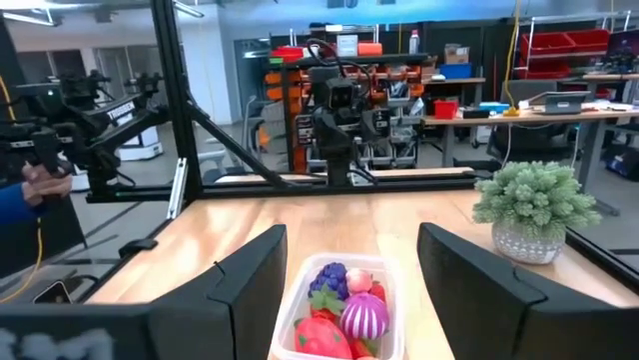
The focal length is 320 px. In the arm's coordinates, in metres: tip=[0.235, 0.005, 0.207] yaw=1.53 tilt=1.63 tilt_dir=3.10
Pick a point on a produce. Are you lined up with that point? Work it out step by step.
Produce: pixel (364, 320)
Going straight down, the gripper lands: below the picture
Gap right in the picture: about 0.022 m
Gap up in the picture: about 0.172 m
Picture right, in the arm's axes = (cos(yaw), sin(yaw)) = (cos(1.53), sin(1.53)) = (0.041, 0.999)
Picture up, in the arm's axes = (-sin(yaw), cos(yaw)) = (-0.999, 0.041)
Move = gap right * picture right + gap up * picture up = 0.022 * (0.041, 0.999) + 0.172 * (-0.999, 0.041) = (-0.171, 0.029) m
Goal = tip + move = (0.235, 0.005) + (-0.171, 0.029) = (0.064, 0.034) m
Length of the move = sqrt((-0.171)^2 + 0.029^2) = 0.173 m
Lined up (within 0.02 m)? 0.173 >= 0.02, so no
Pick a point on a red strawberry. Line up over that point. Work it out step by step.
Red strawberry: pixel (377, 291)
Going straight down, the gripper lands: below the picture
Gap right in the picture: about 0.043 m
Gap up in the picture: about 0.225 m
Picture right, in the arm's axes = (cos(yaw), sin(yaw)) = (cos(1.53), sin(1.53)) = (0.041, 0.999)
Picture up, in the arm's axes = (-sin(yaw), cos(yaw)) = (-0.999, 0.041)
Move = gap right * picture right + gap up * picture up = 0.043 * (0.041, 0.999) + 0.225 * (-0.999, 0.041) = (-0.223, 0.052) m
Goal = tip + move = (0.235, 0.005) + (-0.223, 0.052) = (0.012, 0.057) m
Length of the move = sqrt((-0.223)^2 + 0.052^2) = 0.229 m
Lined up to begin with (within 0.02 m)? 0.229 >= 0.02, so no
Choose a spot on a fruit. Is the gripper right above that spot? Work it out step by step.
Fruit: pixel (320, 339)
Going straight down, the gripper lands: below the picture
Gap right in the picture: about -0.023 m
Gap up in the picture: about 0.141 m
Picture right, in the arm's axes = (cos(yaw), sin(yaw)) = (cos(1.53), sin(1.53)) = (0.041, 0.999)
Picture up, in the arm's axes = (-sin(yaw), cos(yaw)) = (-0.999, 0.041)
Move = gap right * picture right + gap up * picture up = -0.023 * (0.041, 0.999) + 0.141 * (-0.999, 0.041) = (-0.142, -0.017) m
Goal = tip + move = (0.235, 0.005) + (-0.142, -0.017) = (0.093, -0.012) m
Length of the move = sqrt((-0.142)^2 + (-0.017)^2) = 0.143 m
Lined up (within 0.02 m)? 0.143 >= 0.02, so no
